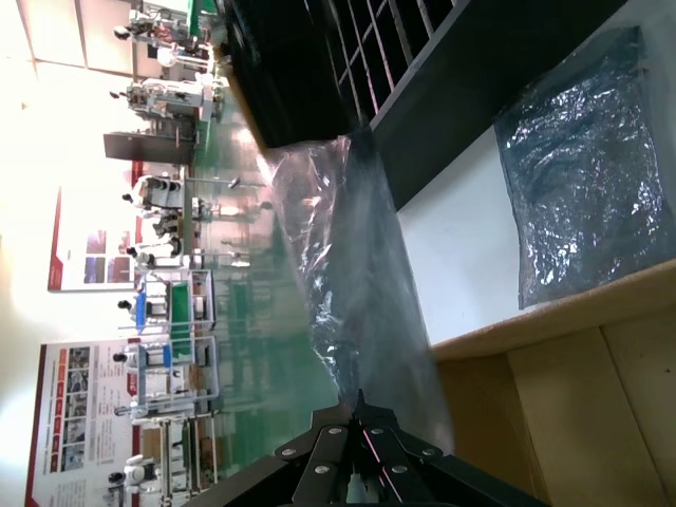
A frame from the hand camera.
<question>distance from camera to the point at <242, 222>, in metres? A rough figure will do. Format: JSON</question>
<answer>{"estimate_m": 4.99}</answer>
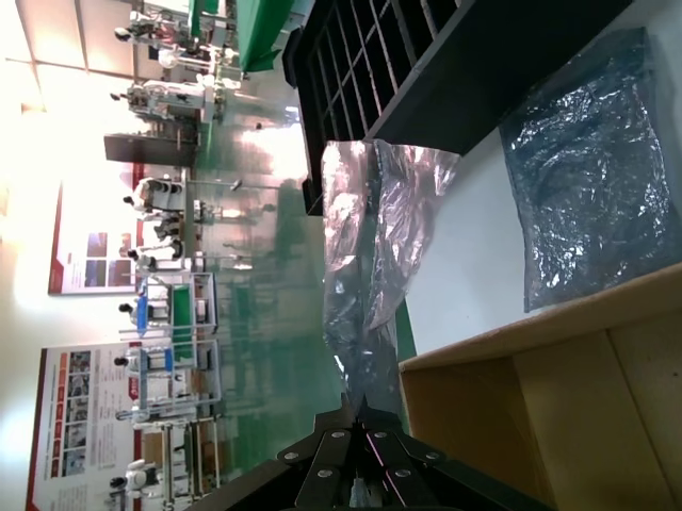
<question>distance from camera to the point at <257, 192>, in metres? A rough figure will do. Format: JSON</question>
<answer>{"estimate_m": 4.68}</answer>
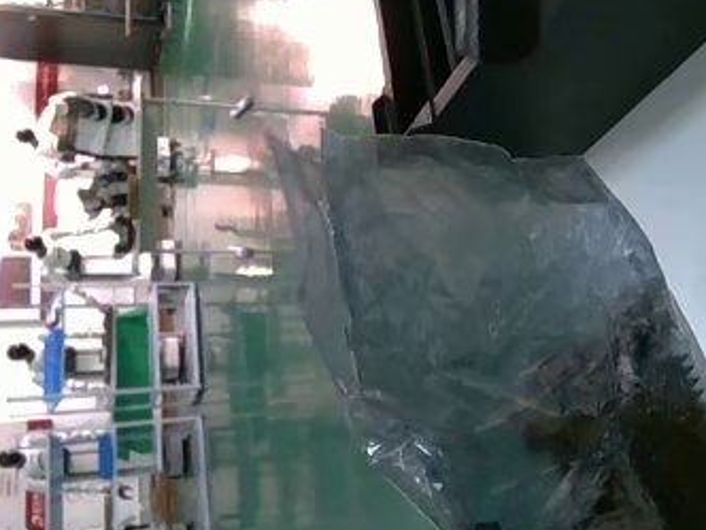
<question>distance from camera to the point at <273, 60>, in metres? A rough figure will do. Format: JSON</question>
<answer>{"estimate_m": 4.53}</answer>
